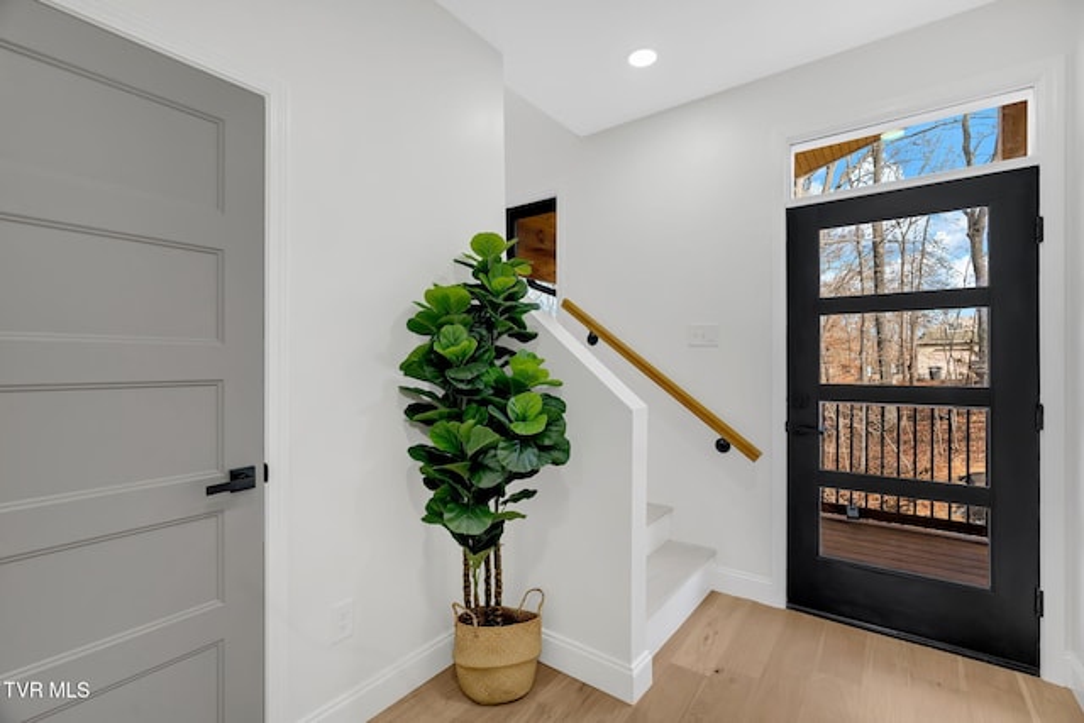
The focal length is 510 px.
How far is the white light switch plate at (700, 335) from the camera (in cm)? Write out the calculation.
Endpoints: (687, 335), (718, 335)
True size: about 17.5 cm
Size in pixels = 718 - 687 = 31 px
Depth = focal length * true size / size in pixels = 510 * 17.5 / 31 = 287.9 cm
